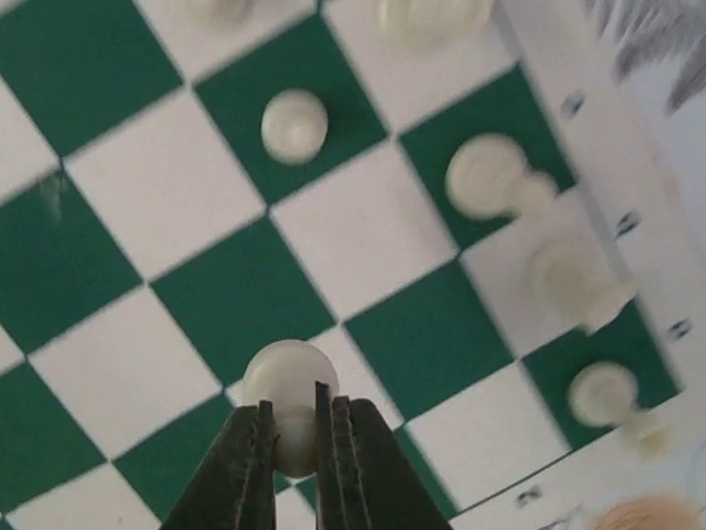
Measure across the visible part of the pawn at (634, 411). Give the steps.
Actual size ≈ 2.6 cm
Edge pixels: (575, 380), (667, 429)
Size in the image = √((667 - 575)² + (429 - 380)²) = 104 px
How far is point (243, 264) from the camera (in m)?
0.168
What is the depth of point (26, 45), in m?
0.151
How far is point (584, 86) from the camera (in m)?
0.163
